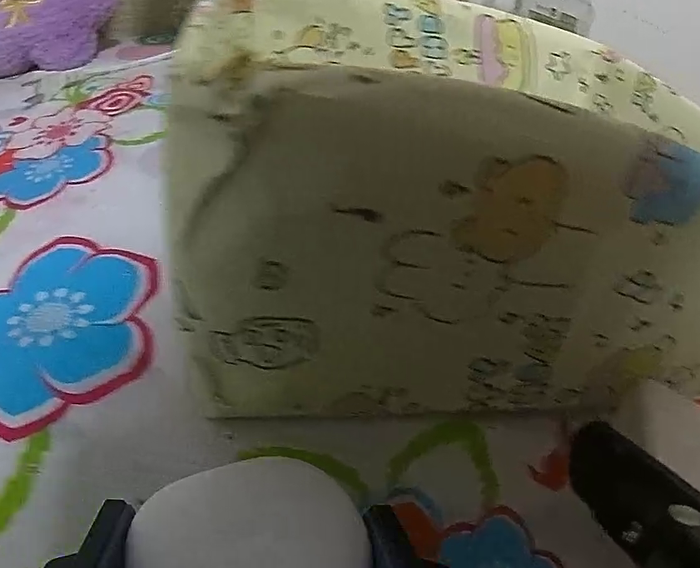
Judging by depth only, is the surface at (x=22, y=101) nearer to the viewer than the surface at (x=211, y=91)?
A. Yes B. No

B

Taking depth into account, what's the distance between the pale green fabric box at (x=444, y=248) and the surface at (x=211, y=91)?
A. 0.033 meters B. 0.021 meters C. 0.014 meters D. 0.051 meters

D

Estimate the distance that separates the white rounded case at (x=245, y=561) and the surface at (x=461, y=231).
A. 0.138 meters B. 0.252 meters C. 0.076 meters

C

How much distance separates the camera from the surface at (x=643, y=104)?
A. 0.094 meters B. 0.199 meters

B

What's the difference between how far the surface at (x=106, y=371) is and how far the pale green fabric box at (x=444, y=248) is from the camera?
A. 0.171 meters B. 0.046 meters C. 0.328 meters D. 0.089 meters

B

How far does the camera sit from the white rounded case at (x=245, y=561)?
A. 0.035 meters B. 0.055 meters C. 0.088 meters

C

